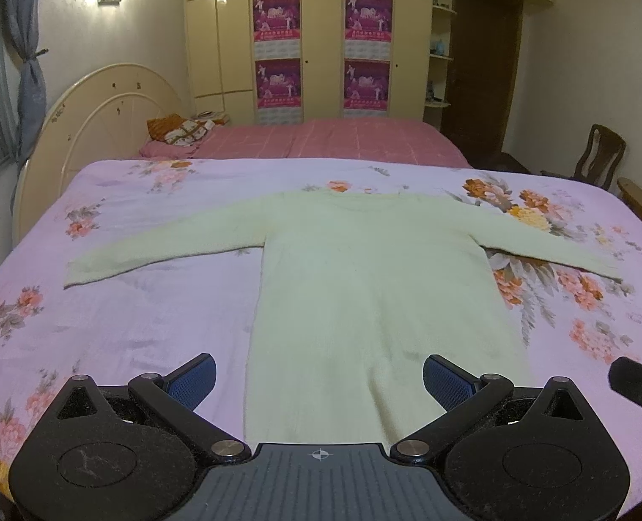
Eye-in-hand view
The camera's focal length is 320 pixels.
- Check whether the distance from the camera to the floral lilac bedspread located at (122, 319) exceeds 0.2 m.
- yep
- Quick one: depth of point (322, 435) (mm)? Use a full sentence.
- Point (322, 435) has a depth from the camera of 276 mm.
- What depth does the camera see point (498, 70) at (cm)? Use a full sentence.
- Along the camera's viewing axis, point (498, 70) is 261.0 cm out.
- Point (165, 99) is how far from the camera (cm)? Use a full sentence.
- Point (165, 99) is at a depth of 191.5 cm.
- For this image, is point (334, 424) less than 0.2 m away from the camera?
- nope
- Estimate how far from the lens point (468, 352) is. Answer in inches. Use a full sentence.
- The camera is separated from point (468, 352) by 13.8 in.
